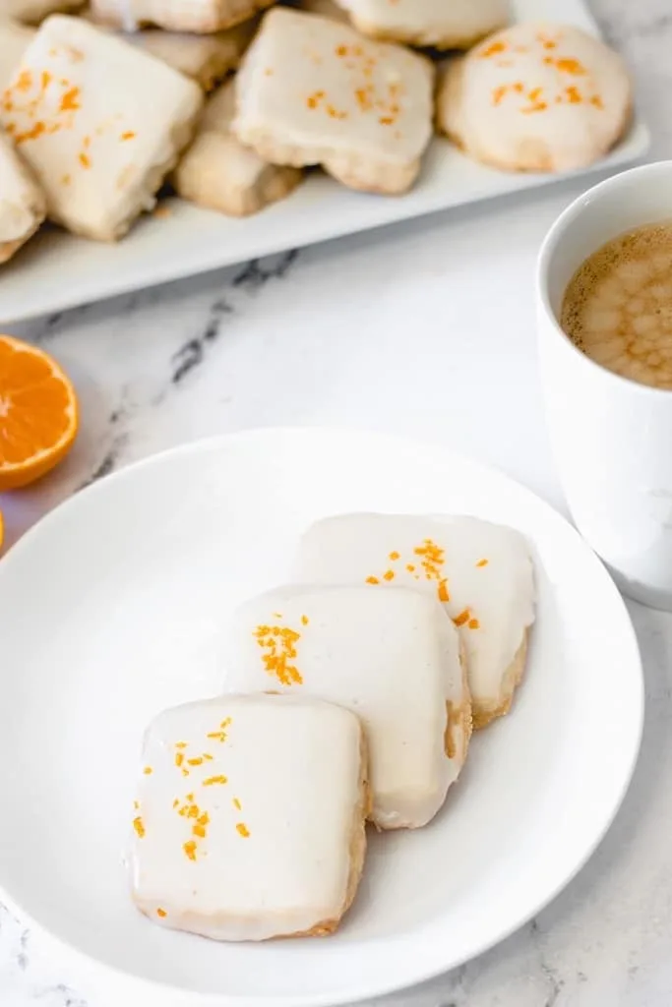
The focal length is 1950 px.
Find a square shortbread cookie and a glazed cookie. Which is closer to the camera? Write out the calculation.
Square shortbread cookie: pixel (444, 574), depth ≈ 57.9 cm
Glazed cookie: pixel (251, 816), depth ≈ 51.8 cm
Compare the depths: 51.8 < 57.9
Closer: glazed cookie
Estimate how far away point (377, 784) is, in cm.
53.2
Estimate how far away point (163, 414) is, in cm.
69.2
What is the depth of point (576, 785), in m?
0.538
